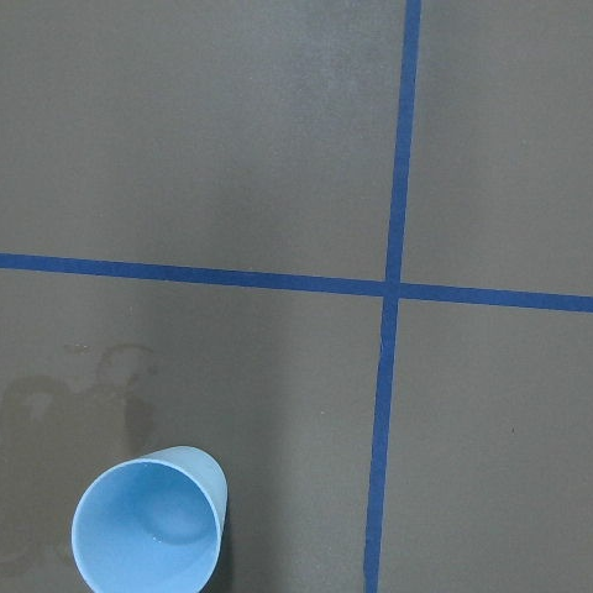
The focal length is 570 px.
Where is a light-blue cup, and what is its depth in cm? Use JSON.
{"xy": [150, 526], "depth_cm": 35.8}
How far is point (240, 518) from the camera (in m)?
0.371
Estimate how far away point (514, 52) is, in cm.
37.4
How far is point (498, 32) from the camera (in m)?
0.375
